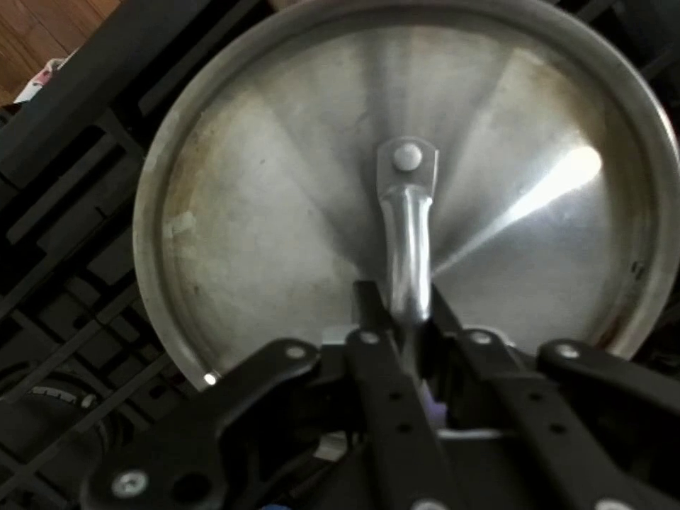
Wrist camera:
- Find the depth of the spot at (450, 394). Measure in cm.
- Around 13.4 centimetres
- Is the distance from the camera to the spot at (270, 354) smaller than the distance from the camera to the spot at (484, 197)? Answer yes or no.
- Yes
- Where along the depth axis is the spot at (678, 195), counting from the camera? Measure in cm.
- Around 18.9 centimetres
- Looking at this photo, what's the depth of the spot at (241, 257)? Measure in cm.
- Around 19.4 centimetres
- Depth of the spot at (525, 99) from the viewer? Measure in cm.
- Around 17.8 centimetres
- In this image, is the spot at (664, 137) over 40 centimetres away from the camera? Answer yes or no.
- No
- Distance from the spot at (525, 99) to the spot at (484, 197)? Measure in cm.
- Around 3.4 centimetres
